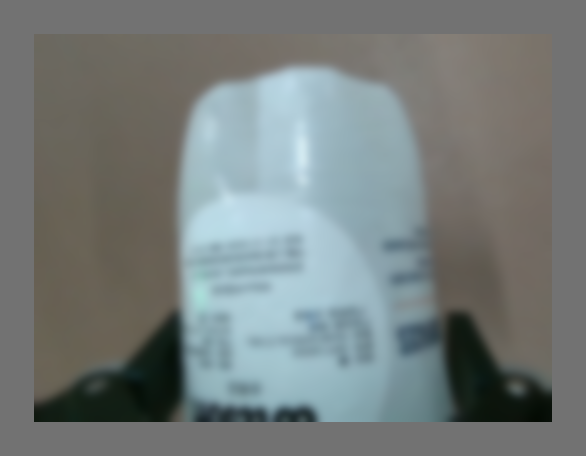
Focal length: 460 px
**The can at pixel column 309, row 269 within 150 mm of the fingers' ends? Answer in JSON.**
{"estimate": true}

